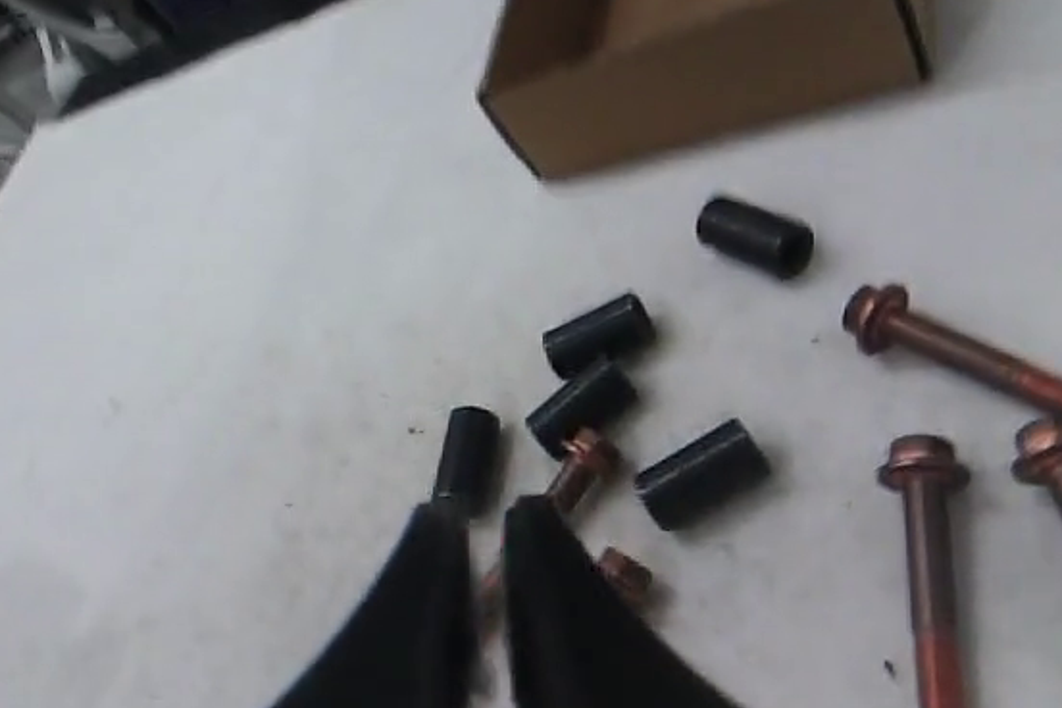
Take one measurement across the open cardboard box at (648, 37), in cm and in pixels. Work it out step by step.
True size ≈ 15.0 cm
Endpoints: (495, 37), (922, 37)
Size in the image = 922 − 495 = 427 px
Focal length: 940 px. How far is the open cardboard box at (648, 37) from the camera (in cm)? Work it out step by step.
Depth = focal length × true size ÷ size in the image = 940 × 15.0 ÷ 427 = 33.0 cm
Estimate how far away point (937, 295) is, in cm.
25.8
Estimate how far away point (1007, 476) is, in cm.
22.3
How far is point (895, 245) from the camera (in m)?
0.27
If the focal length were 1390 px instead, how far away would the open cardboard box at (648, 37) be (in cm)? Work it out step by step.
Depth = focal length × true size ÷ size in the image = 1390 × 15.0 ÷ 427 = 48.8 cm
